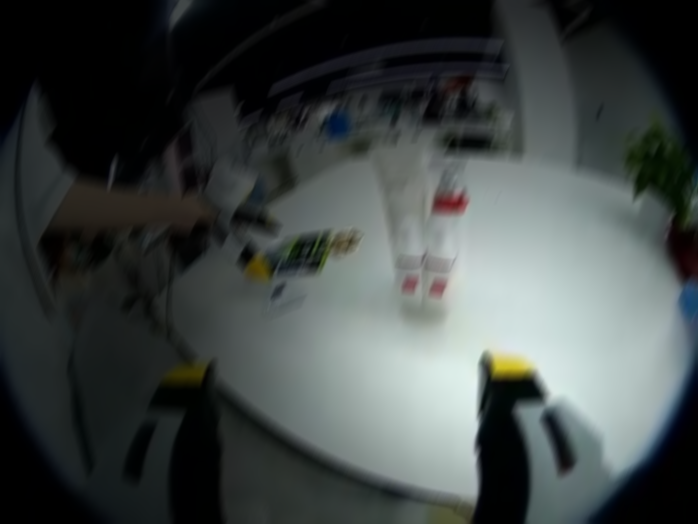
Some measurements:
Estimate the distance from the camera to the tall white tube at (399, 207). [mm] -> 244 mm
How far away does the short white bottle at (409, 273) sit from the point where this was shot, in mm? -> 229 mm
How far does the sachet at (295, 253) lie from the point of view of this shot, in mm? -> 439 mm
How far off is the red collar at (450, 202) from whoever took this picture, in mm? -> 208 mm
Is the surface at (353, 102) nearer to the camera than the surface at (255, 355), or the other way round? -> the surface at (255, 355)
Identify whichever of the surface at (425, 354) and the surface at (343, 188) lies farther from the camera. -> the surface at (343, 188)
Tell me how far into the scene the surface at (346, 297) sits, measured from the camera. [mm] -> 316 mm
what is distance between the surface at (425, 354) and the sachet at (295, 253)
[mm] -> 310 mm
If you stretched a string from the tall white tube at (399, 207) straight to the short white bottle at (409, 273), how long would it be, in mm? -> 73 mm
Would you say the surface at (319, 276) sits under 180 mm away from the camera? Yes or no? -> no
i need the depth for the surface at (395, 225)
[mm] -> 258 mm
